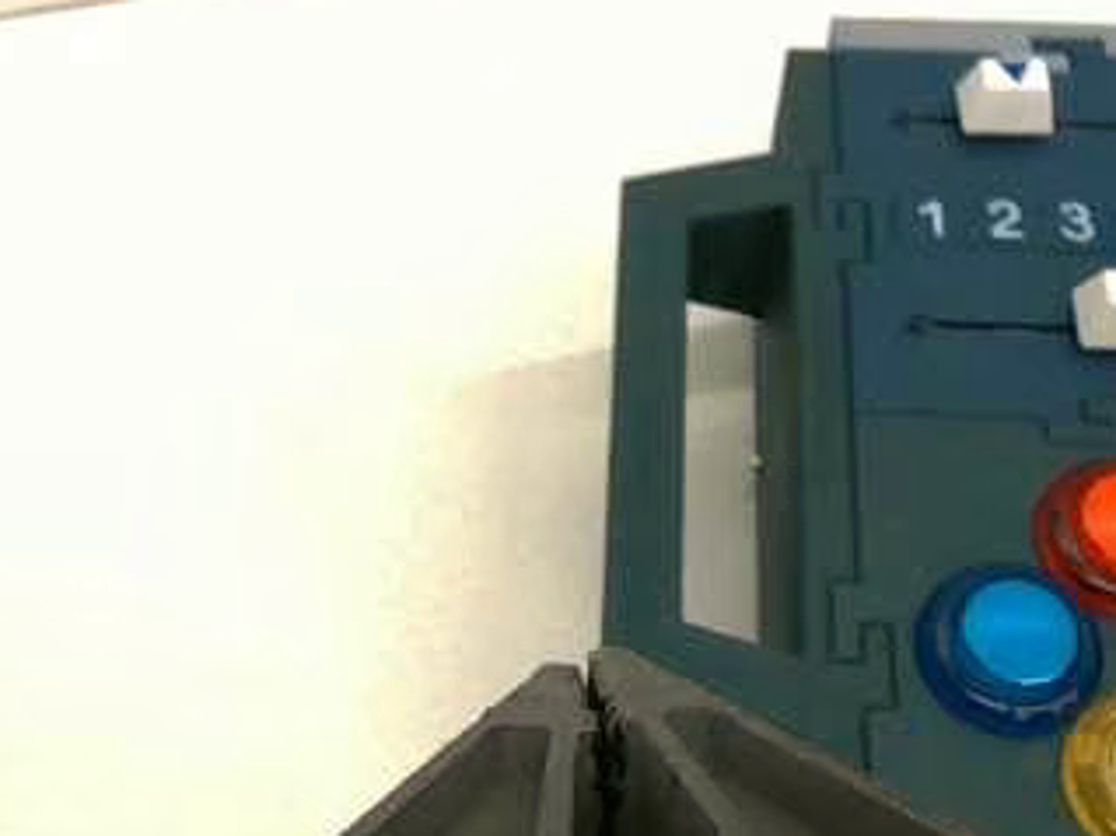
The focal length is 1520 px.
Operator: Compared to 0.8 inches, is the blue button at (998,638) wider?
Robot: yes
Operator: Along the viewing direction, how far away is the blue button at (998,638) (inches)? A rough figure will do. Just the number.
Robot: 10
